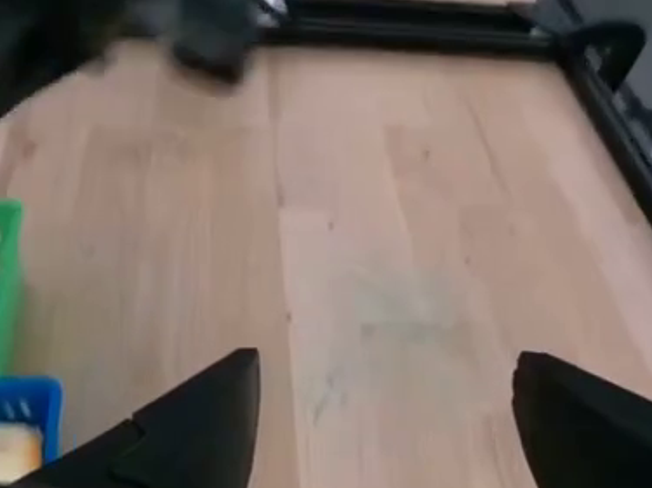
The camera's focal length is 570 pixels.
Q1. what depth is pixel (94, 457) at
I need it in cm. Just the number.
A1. 6.2

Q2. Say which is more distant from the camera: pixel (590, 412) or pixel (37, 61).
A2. pixel (37, 61)

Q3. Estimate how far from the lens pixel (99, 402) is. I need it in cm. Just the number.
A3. 30.3

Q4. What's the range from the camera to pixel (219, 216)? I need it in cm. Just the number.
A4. 39.7

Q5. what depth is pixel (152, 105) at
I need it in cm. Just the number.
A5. 46.2

